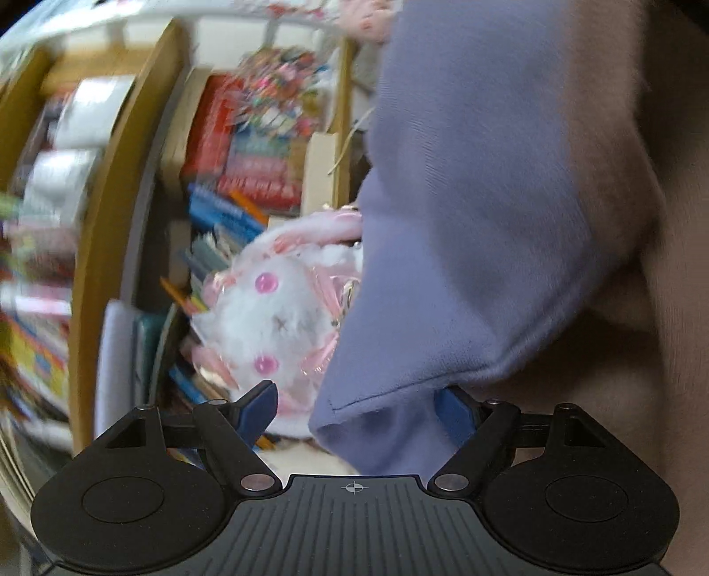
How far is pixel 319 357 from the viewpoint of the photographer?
264mm

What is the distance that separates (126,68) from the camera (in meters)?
0.333

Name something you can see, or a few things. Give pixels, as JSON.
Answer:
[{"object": "lavender sleeve cuff", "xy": [381, 399]}]

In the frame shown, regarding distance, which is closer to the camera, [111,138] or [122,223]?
[111,138]

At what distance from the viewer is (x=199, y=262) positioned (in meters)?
0.394

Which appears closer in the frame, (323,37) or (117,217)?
(117,217)

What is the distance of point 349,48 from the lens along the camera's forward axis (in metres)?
0.406

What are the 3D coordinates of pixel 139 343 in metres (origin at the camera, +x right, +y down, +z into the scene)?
(-0.234, 0.040, 0.301)

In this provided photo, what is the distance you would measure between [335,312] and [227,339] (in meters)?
0.090

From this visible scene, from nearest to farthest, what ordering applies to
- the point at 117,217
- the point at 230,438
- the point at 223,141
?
the point at 230,438
the point at 117,217
the point at 223,141

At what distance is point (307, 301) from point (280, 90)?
34.1 centimetres

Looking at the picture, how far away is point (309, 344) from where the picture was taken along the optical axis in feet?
0.853

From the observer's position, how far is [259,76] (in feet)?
1.282

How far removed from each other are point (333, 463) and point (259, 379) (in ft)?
0.371

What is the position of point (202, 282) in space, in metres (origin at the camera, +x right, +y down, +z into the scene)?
(-0.198, -0.031, 0.392)

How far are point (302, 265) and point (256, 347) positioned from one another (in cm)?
7.7

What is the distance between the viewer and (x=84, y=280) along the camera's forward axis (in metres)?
0.268

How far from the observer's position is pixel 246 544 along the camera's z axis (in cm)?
4.3
